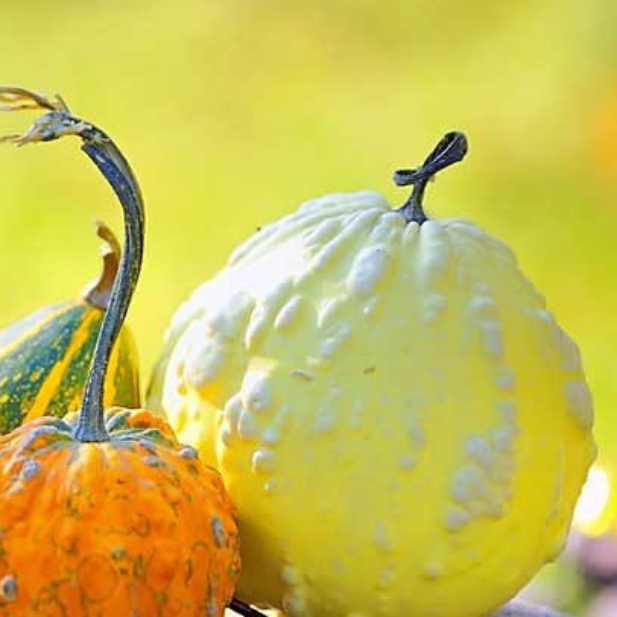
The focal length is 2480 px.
the pale yellow bumpy gourd near (380,417) grasp width = 11.7 cm
the orange warty pumpkin near (90,509) depth (from camera) = 61.1 cm
